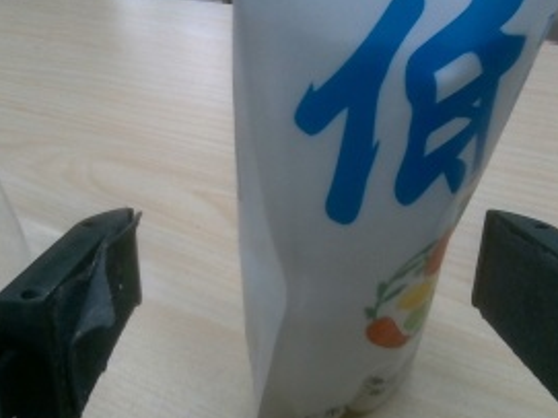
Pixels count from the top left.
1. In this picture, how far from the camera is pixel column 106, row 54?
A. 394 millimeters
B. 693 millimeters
A
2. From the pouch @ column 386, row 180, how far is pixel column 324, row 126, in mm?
14 millimeters
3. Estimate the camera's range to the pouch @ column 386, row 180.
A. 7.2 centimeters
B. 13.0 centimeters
A
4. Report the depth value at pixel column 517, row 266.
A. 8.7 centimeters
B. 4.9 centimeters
A
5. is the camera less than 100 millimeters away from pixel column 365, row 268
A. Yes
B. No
A
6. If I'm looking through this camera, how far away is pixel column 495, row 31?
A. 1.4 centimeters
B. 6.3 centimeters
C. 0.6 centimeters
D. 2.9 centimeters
B
